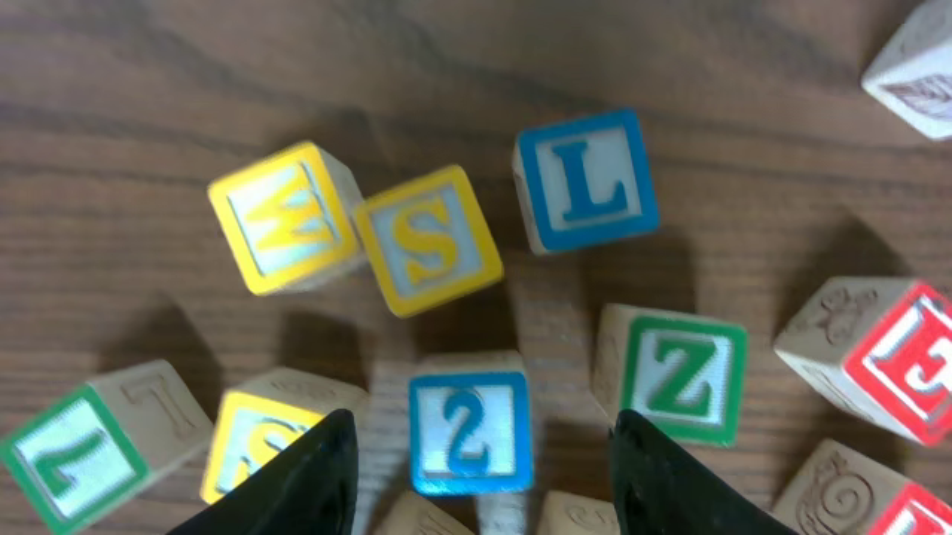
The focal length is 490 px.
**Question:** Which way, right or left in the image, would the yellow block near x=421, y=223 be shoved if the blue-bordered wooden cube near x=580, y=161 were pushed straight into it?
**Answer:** left

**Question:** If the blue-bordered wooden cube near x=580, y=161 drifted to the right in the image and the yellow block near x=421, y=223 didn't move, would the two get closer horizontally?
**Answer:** no

